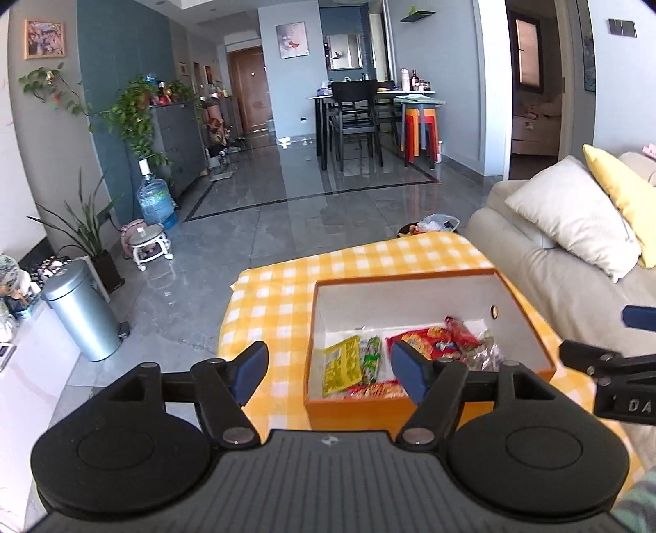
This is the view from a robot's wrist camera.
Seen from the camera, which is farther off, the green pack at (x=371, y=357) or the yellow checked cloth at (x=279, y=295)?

the yellow checked cloth

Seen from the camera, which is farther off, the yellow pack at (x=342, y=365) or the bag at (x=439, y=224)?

the bag

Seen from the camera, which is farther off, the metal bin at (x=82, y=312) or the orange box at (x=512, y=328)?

the metal bin

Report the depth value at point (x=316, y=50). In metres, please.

3.73m

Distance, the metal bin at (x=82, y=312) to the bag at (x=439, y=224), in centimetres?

149cm

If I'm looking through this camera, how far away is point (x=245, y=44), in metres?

4.25m

